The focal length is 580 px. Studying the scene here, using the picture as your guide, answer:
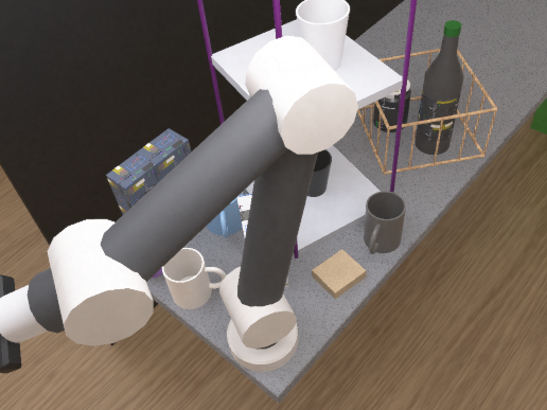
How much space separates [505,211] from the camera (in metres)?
2.195

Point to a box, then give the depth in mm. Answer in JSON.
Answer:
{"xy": [338, 273], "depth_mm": 1089}

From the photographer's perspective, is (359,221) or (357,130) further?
(357,130)

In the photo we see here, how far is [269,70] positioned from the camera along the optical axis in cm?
64.6

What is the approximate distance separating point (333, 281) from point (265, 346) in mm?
188

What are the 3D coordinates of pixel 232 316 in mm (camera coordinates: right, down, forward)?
(-65, 178, 922)

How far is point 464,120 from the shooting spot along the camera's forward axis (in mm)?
1354

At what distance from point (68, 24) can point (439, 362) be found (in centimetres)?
142.5

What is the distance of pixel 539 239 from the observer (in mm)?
2099

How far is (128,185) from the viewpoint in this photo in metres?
1.051

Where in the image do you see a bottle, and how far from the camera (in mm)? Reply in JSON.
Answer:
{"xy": [441, 93], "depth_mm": 1181}

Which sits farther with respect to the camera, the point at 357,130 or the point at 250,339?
the point at 357,130

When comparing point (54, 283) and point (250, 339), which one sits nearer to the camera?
point (54, 283)

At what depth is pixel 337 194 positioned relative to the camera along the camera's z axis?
48.31 inches

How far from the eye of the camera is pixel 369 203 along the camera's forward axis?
1.114 metres

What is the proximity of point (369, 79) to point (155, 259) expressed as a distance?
535 millimetres

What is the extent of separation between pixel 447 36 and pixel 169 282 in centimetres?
69.3

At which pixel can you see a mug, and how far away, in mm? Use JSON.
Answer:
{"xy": [194, 287], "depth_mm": 1042}

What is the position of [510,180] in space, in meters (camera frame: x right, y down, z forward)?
(0.918, -0.094, 2.293)

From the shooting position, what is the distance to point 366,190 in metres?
1.229
